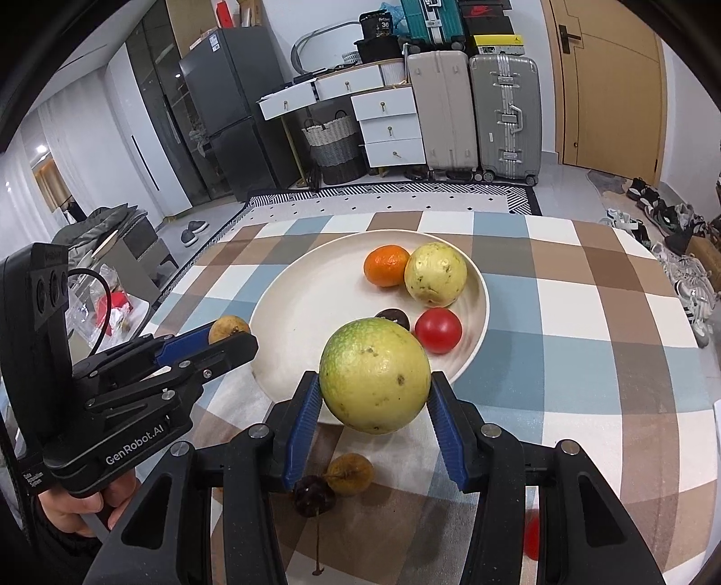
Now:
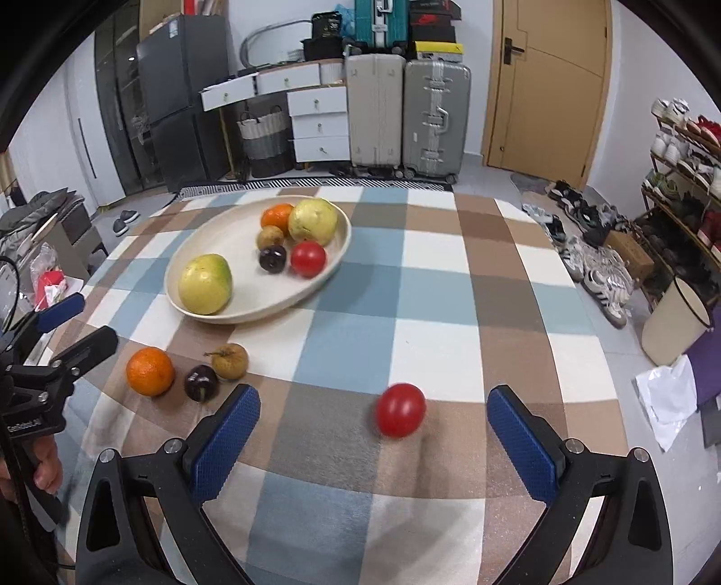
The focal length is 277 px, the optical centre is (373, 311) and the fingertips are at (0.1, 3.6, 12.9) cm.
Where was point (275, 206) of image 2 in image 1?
[381, 249]
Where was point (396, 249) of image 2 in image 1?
[531, 307]
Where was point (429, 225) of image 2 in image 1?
[558, 269]
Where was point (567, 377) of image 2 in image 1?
[686, 462]
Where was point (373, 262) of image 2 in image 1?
[509, 327]
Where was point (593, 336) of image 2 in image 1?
[710, 410]
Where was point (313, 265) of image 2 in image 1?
[447, 340]
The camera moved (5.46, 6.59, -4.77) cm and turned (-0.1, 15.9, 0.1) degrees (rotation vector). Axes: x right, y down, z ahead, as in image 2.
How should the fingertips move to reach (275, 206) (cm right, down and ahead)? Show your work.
Same point in image 1: (381, 249)
Lens distortion: too large to triangulate
Estimated depth: about 29.8 cm
Right of the camera: about -11.7 cm
Down from the camera: about -12.5 cm
Offset = (right, down, depth) - fingertips = (-11.7, -12.5, 29.8) - (0.1, 3.6, 12.9) = (-11.8, -16.1, 16.9) cm
Between the fingers? no
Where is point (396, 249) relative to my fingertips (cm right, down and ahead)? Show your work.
Same point in image 1: (531, 307)
Lens distortion: large, but it mostly cancels out here
Without the rotation = (531, 307) rotated by (0.1, -15.9, -0.1) degrees = (441, 307)
Disparity in y = 307 - 249 = 58 px
Pixels from centre = 307 - 311 = -4 px
Depth = (focal length * move down - pixels from centre * move ahead) / disparity = (277 * 6.59 - (-4) * (-4.77)) / 58 = (1825.43 - 19.08) / 58 = 1806.35 / 58 = 31.1 cm
Right of the camera = (x - centre x) * depth / focal length = (396 - 373) * 31.1 / 277 = 2.6 cm
Down from the camera = (y - centre y) * depth / focal length = (249 - 311) * 31.1 / 277 = -7.0 cm
Offset = (right, down, depth) - fingertips = (2.6, -7.0, 31.1) - (0.1, 3.6, 12.9) = (2.5, -10.6, 18.2) cm
Between the fingers? no
